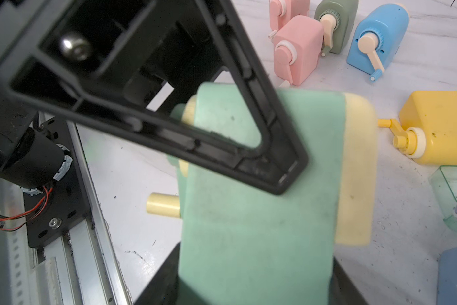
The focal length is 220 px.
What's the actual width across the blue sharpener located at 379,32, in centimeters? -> 6.6 cm
